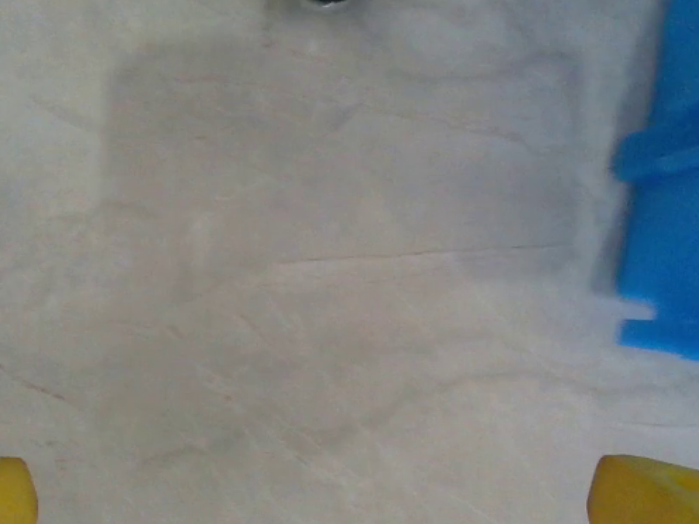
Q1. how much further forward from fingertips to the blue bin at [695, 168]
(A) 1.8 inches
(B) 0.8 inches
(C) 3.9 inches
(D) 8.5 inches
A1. (C) 3.9 inches

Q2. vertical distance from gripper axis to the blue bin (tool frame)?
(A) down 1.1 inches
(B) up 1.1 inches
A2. (B) up 1.1 inches

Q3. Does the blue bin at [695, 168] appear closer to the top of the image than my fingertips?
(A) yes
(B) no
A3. (A) yes

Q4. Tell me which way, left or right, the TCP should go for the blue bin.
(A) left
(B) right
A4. (B) right

